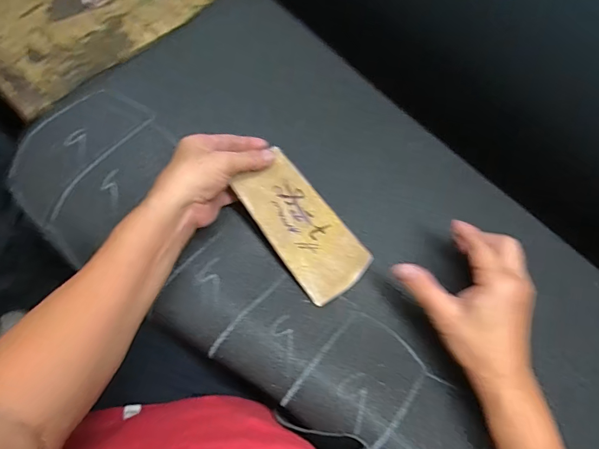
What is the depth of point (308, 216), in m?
0.368
